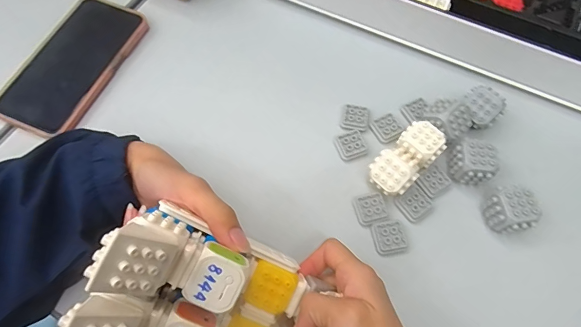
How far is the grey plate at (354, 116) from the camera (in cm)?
38.2
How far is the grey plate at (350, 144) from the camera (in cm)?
36.9
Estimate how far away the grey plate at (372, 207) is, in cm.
34.3
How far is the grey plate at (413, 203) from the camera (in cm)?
34.3
